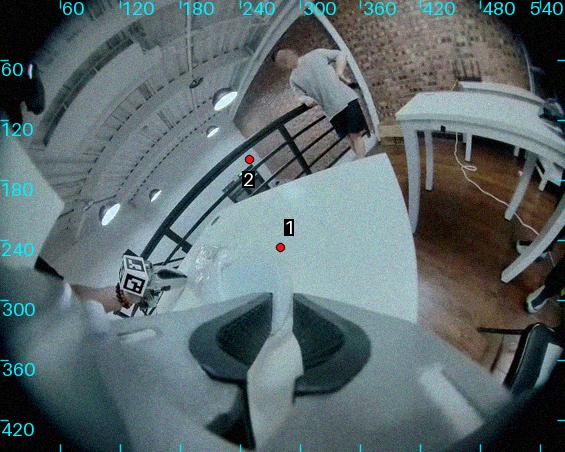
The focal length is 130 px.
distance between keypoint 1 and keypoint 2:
605 centimetres
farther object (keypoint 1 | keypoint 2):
keypoint 2
